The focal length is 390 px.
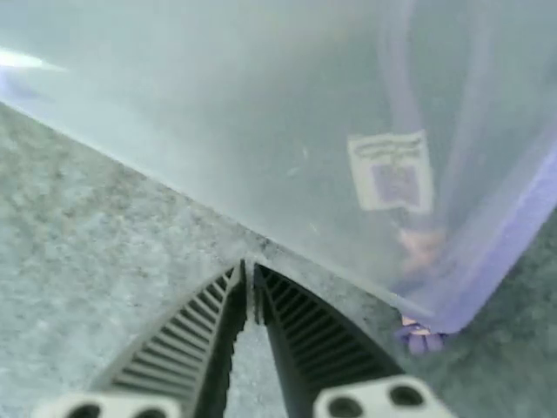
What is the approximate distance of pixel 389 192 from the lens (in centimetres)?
15.0

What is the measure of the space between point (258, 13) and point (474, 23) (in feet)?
0.241

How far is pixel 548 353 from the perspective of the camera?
165mm

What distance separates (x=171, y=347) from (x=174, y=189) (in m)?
0.079

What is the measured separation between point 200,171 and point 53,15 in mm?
77

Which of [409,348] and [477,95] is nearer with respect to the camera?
[477,95]

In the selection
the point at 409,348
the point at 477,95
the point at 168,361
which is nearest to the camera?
the point at 168,361

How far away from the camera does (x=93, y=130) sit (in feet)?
0.500

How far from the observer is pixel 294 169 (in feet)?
0.492

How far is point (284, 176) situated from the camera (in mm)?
151

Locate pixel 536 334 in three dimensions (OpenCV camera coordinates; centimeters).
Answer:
(10.7, 5.2, 16.3)

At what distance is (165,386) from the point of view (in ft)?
0.260

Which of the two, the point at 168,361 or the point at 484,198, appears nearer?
the point at 168,361

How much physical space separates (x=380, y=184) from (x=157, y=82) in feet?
0.301

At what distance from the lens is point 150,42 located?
14.3 centimetres

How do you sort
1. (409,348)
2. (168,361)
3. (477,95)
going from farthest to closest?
(409,348) → (477,95) → (168,361)

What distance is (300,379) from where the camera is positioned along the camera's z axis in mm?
84

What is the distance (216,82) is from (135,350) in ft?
0.317

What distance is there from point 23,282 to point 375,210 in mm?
154

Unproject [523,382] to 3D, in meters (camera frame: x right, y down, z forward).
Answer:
(0.106, 0.075, 0.169)

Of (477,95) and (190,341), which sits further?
(477,95)

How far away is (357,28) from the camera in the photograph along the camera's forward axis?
137 millimetres

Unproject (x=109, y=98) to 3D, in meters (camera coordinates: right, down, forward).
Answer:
(-0.063, -0.042, 0.149)
